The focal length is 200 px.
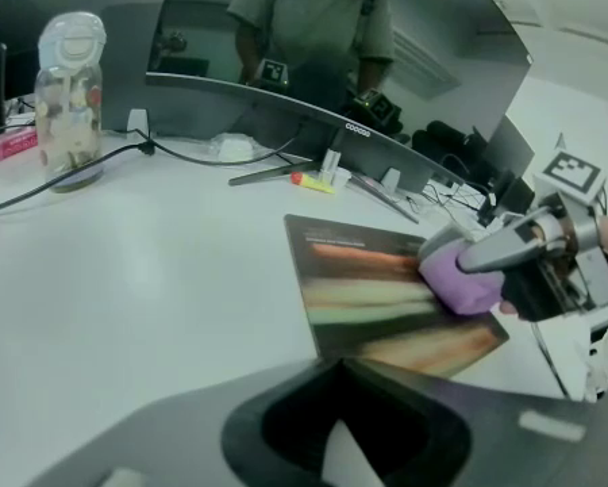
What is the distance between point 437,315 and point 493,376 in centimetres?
8.1

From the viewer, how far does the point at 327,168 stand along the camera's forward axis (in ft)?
1.121

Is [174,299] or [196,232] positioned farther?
[196,232]

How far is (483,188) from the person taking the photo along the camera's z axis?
693mm

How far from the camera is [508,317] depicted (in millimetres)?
191

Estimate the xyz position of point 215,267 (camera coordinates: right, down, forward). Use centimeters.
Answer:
(-6.6, 1.7, 14.8)

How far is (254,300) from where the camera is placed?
0.134 metres

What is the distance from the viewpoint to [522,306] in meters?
0.135

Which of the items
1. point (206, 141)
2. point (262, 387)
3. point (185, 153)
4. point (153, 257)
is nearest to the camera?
point (262, 387)

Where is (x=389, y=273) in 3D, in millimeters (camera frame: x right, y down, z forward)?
(87, 31, 194)

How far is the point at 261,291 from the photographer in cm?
14.1

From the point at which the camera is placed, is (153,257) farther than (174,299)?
Yes

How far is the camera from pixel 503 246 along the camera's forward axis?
0.423ft

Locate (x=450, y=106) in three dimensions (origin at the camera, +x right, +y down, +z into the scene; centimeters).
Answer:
(208.6, -211.6, 225.8)

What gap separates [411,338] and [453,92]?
12.439ft

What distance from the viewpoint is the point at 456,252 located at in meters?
0.169

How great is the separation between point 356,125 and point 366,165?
0.173 m

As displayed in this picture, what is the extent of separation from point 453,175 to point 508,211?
1.863 feet

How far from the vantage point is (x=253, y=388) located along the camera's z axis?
0.089m

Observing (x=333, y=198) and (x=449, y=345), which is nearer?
(x=449, y=345)

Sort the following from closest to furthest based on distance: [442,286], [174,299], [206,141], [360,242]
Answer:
[174,299]
[442,286]
[360,242]
[206,141]

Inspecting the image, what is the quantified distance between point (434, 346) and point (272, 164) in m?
0.368

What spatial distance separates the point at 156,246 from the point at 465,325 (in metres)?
0.291
